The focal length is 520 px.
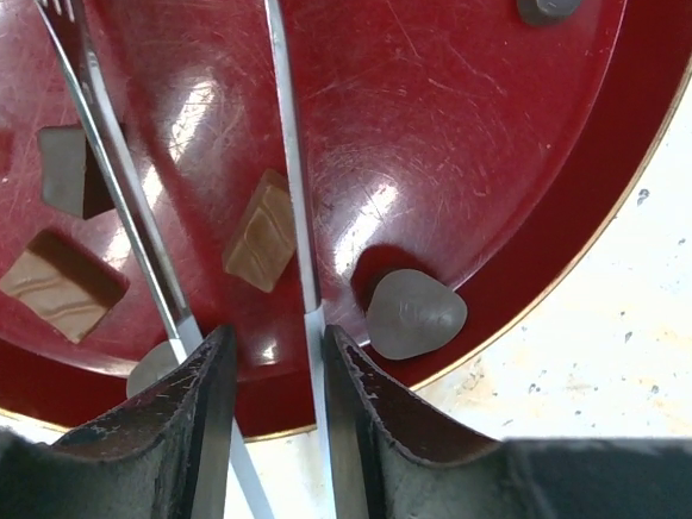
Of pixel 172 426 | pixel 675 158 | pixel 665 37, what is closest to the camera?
pixel 172 426

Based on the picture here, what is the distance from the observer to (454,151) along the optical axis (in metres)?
0.180

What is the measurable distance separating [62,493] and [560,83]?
18.5 centimetres

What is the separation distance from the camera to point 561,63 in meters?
0.176

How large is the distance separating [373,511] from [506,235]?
143 mm

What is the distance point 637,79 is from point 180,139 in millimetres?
145

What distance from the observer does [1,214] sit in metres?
0.162

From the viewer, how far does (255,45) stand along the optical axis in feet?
0.525

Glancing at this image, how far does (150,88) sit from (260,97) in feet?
0.114

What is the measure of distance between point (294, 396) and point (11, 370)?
101 millimetres

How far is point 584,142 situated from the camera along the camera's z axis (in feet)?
0.596

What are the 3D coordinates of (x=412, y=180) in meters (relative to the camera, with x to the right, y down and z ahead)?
(0.022, -0.027, 0.180)

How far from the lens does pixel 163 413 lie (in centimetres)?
8.1

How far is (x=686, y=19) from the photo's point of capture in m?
0.157

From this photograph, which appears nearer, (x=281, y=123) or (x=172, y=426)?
(x=172, y=426)

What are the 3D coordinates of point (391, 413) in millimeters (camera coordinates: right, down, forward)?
(7, 25, 86)

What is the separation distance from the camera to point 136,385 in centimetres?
16.9

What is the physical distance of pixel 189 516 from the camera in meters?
0.072

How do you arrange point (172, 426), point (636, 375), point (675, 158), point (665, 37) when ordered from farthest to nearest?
point (636, 375)
point (675, 158)
point (665, 37)
point (172, 426)

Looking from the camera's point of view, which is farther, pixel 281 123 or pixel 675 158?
pixel 675 158

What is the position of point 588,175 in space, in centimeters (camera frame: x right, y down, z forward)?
(7.9, -2.7, 17.7)

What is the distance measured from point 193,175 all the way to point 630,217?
0.159 m

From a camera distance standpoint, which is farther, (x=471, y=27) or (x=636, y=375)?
(x=636, y=375)
